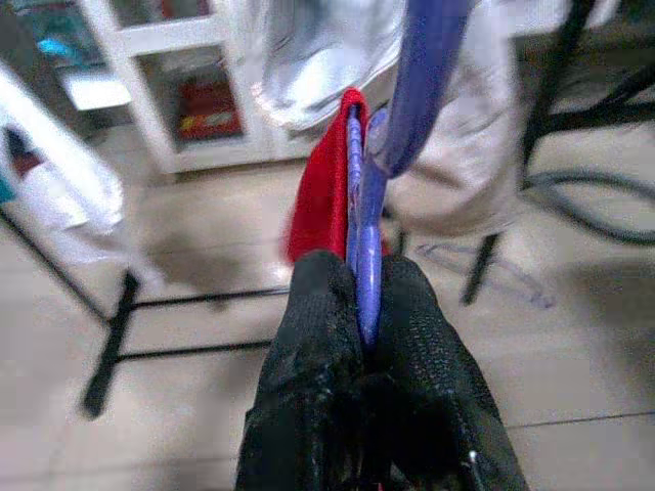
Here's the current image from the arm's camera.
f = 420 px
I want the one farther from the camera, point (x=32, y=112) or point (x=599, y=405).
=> Point (x=599, y=405)
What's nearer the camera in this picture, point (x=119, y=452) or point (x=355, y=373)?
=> Point (x=355, y=373)
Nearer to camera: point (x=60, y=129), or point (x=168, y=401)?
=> Point (x=60, y=129)
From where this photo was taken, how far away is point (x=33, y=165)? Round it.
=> 48cm
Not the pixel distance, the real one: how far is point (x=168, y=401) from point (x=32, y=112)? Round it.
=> 59cm
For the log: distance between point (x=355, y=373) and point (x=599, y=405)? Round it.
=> 97cm
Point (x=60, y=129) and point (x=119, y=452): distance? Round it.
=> 61cm
